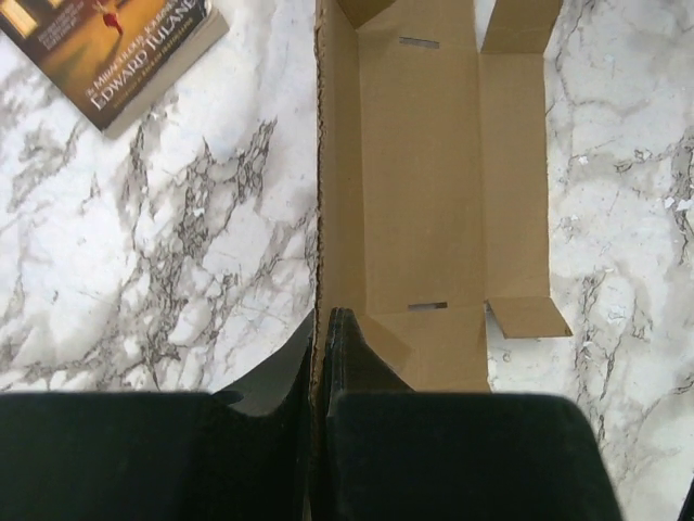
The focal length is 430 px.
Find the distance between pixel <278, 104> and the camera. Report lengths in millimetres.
roughly 327 millimetres
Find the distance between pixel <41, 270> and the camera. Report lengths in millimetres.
roughly 324 millimetres
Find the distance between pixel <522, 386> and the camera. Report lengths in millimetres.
roughly 299 millimetres
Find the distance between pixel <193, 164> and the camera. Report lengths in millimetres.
roughly 326 millimetres
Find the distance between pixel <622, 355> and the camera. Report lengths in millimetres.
roughly 298 millimetres
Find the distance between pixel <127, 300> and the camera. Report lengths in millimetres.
roughly 318 millimetres
